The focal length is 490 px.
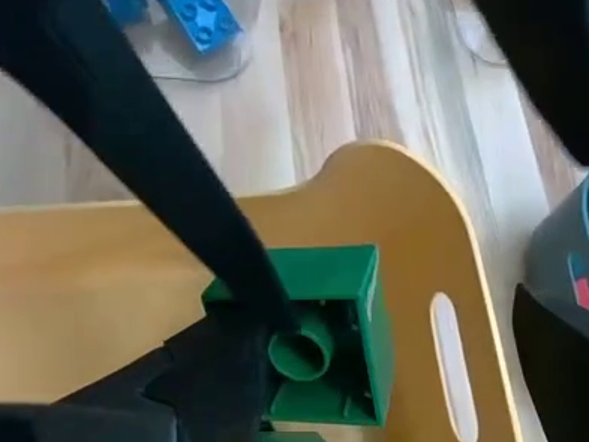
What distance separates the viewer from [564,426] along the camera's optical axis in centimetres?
8.0

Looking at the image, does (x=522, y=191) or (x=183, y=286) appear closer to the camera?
(x=183, y=286)

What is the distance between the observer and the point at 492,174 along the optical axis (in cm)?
32.8

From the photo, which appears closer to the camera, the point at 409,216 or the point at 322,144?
the point at 409,216

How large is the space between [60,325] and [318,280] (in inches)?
8.56

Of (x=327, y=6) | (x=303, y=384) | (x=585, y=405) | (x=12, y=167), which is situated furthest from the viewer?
(x=327, y=6)

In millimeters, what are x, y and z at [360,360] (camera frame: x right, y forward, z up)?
(15, 108, -31)

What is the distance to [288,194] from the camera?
0.755ft

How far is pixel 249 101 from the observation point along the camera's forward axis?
12.93 inches

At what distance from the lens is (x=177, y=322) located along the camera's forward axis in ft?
0.892

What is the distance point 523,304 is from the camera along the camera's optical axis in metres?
0.096

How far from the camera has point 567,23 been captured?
0.252ft

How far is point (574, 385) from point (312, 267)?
0.052 meters

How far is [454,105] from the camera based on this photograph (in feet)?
1.128

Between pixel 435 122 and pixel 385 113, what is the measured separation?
1.42 inches

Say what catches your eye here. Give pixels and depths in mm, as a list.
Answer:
- green block [313,331]: 94 mm
- yellow tray [36,297]: 269 mm
- teal tray [562,252]: 257 mm

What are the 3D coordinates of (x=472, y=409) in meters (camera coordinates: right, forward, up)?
(0.073, 0.192, -0.077)

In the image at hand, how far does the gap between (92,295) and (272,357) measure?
0.661 feet
